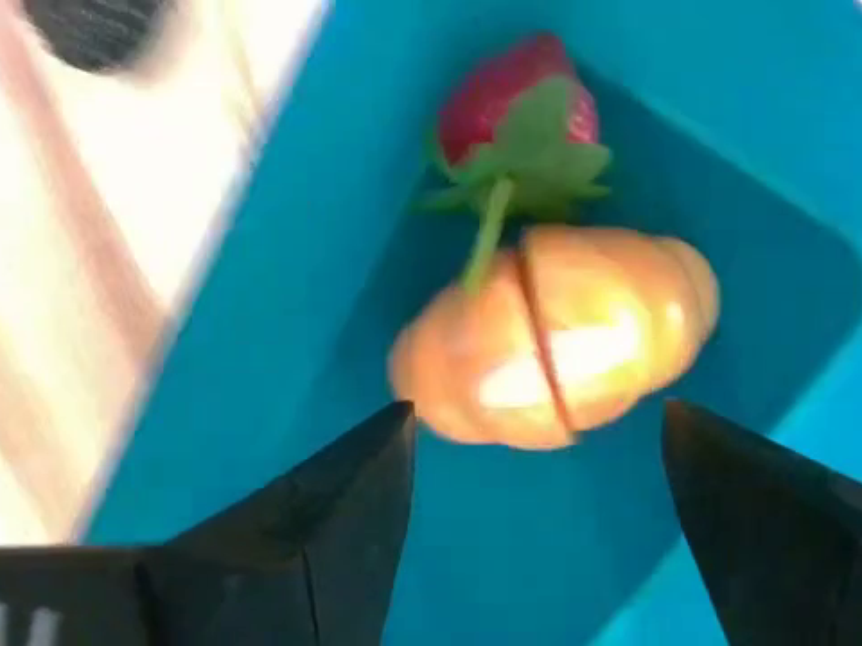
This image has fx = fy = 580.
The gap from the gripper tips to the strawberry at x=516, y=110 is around 0.056 m.
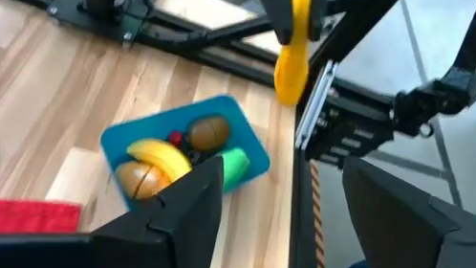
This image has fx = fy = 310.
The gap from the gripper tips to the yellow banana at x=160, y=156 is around 0.316 m.
